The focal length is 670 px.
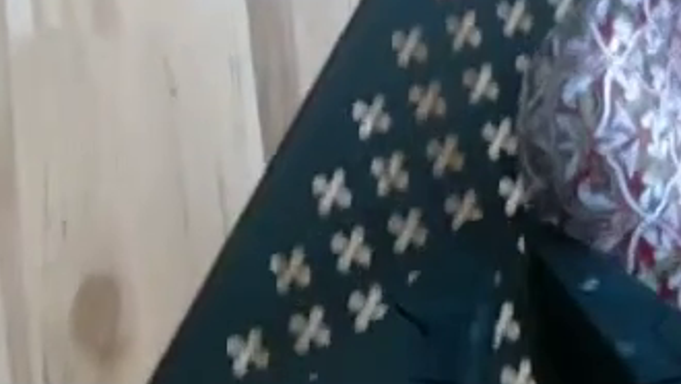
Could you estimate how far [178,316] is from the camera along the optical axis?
0.260 meters

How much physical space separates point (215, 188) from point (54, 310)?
69 millimetres

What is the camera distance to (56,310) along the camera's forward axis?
0.261 m

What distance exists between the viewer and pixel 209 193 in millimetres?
262

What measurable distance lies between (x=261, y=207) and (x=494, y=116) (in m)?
0.047

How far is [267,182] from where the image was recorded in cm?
12.7

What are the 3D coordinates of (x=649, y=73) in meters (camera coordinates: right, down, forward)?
(0.043, -0.016, 0.086)

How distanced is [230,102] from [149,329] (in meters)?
0.087

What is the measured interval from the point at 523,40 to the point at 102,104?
18.5 cm

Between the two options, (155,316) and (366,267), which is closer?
(366,267)

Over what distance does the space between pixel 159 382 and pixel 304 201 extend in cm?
4.0

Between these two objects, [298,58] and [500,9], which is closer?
[500,9]

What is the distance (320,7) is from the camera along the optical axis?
0.265m

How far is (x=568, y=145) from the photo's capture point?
0.088 m

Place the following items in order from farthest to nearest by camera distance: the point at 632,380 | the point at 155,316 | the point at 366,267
the point at 155,316
the point at 366,267
the point at 632,380

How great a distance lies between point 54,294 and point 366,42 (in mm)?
182

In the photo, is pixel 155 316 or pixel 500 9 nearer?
pixel 500 9

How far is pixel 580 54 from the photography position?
0.286 feet

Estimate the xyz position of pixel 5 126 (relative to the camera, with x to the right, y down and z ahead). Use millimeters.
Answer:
(-120, -25, 266)

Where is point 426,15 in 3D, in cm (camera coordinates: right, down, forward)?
(1.7, -3.4, 12.7)

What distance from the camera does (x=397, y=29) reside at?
0.418 ft

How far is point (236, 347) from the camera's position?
125mm

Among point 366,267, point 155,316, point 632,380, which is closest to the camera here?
point 632,380
